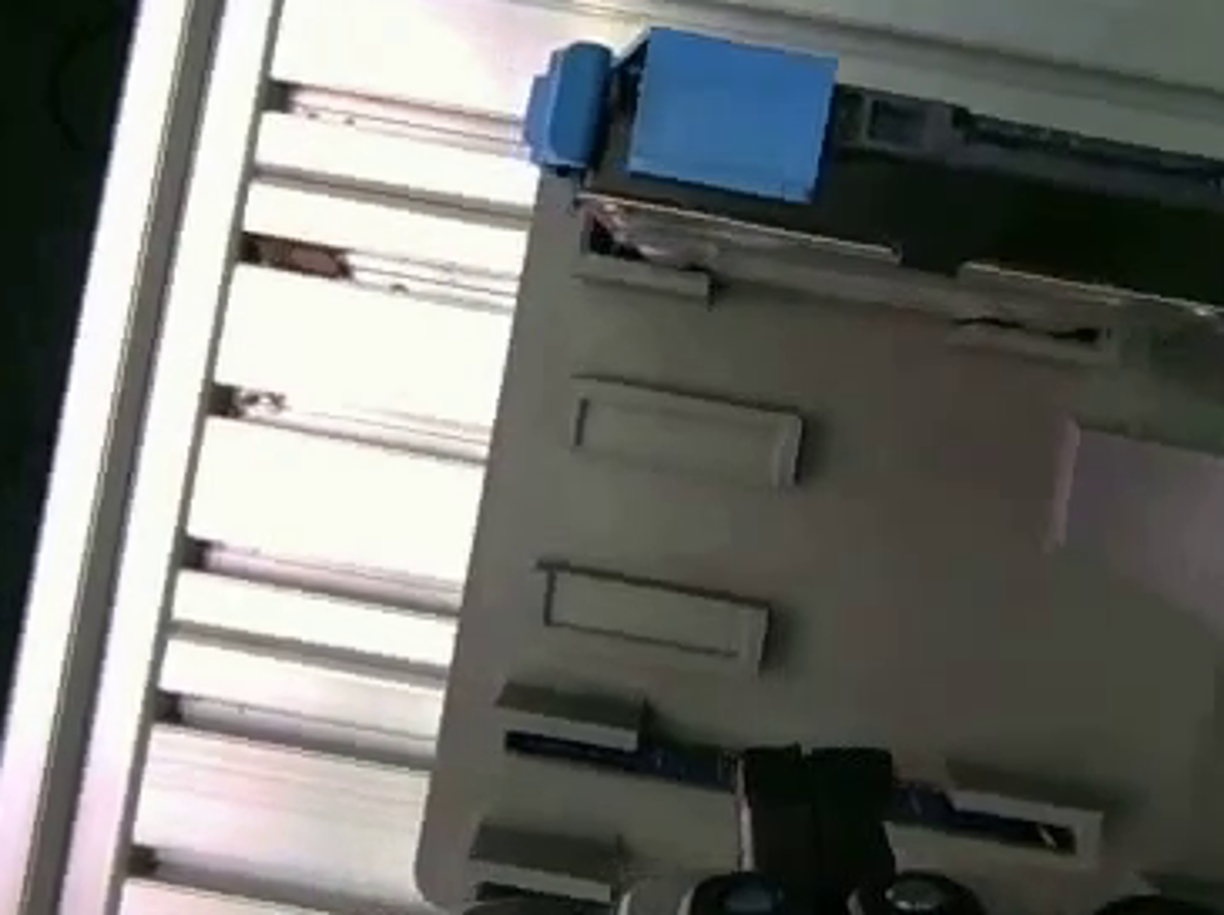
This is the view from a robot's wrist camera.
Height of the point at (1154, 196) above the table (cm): 15.3
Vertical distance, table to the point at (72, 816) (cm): 0.0
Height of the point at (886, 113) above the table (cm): 15.4
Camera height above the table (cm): 33.8
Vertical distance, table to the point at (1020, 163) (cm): 15.3
